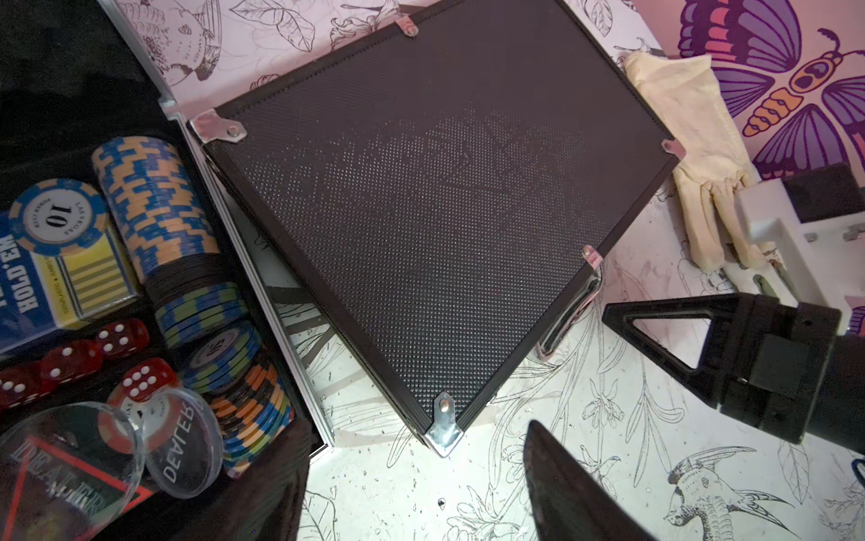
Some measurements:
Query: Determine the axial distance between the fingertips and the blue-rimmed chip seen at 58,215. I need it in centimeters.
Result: approximately 9cm
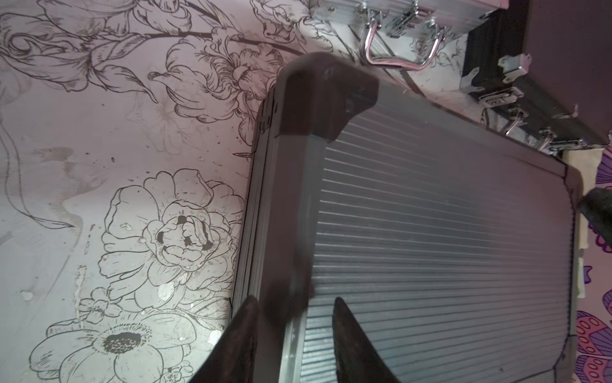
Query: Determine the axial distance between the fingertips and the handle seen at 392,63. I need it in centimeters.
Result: approximately 21cm
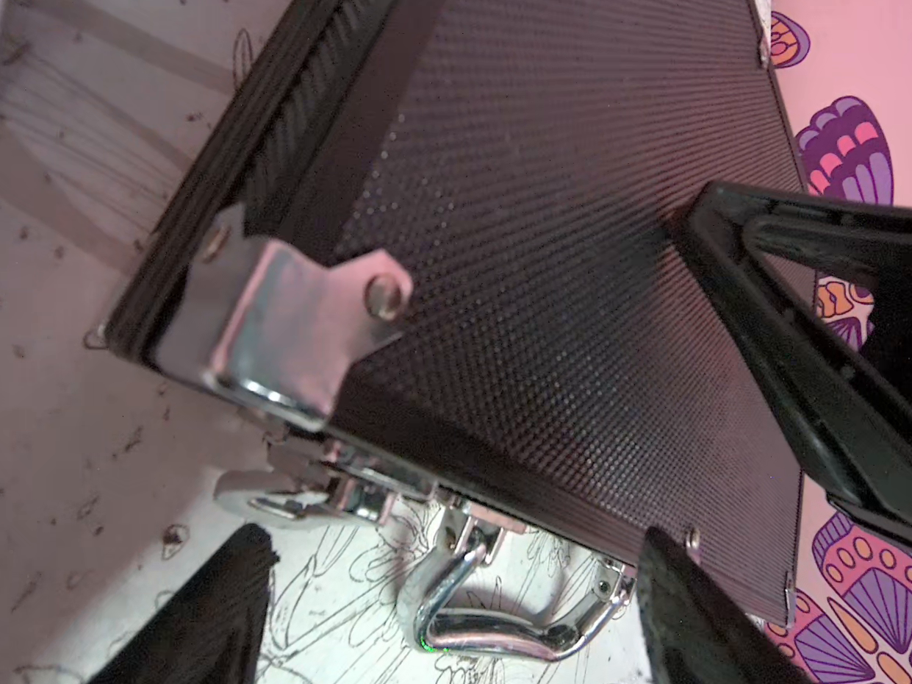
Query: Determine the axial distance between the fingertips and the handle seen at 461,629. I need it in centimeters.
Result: approximately 3cm
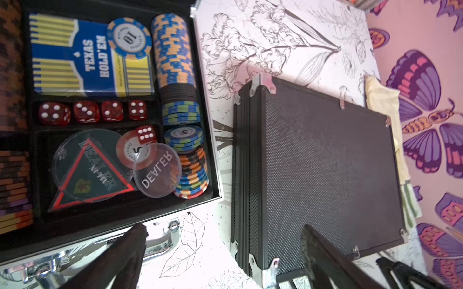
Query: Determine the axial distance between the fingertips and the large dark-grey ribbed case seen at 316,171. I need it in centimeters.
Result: approximately 10cm
